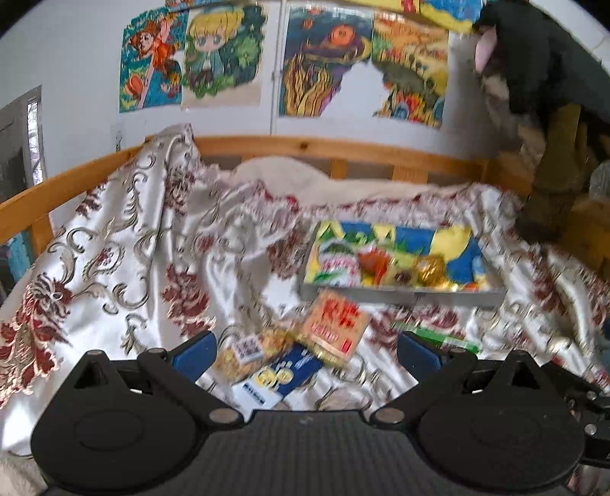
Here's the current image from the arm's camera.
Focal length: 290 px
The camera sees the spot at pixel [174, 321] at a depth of 32.8 cm.
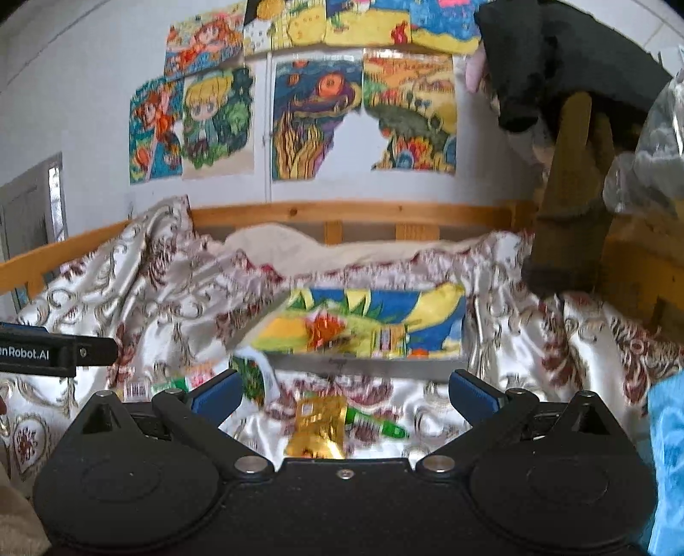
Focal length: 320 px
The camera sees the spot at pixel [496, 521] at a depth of 3.8 cm.
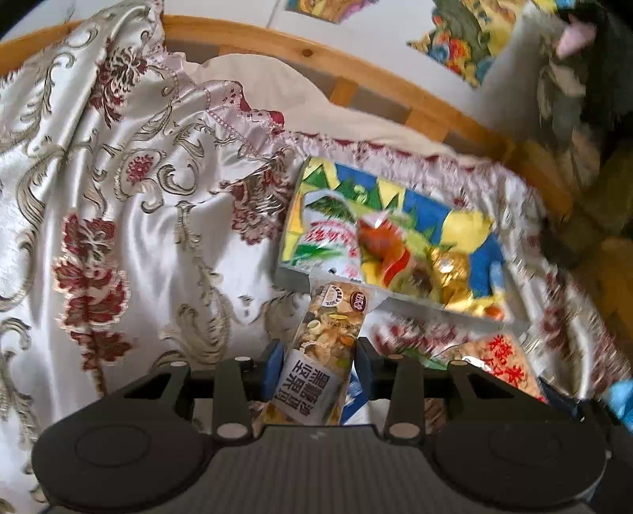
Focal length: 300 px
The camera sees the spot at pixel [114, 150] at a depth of 28.3 cm.
